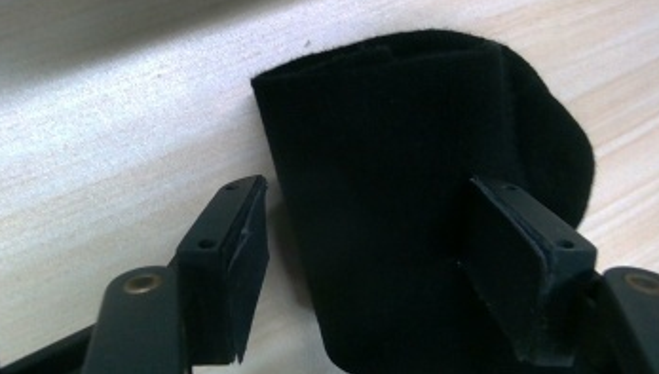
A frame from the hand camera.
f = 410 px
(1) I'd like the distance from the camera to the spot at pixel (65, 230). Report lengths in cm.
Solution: 11.4 cm.
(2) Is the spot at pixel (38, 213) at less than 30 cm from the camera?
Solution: Yes.
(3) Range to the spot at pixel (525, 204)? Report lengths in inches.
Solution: 3.3 in.
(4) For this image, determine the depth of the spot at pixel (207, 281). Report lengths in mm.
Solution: 69 mm.
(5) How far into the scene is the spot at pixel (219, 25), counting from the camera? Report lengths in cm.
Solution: 12.0 cm.
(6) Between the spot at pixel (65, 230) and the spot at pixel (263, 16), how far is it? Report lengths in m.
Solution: 0.084 m.
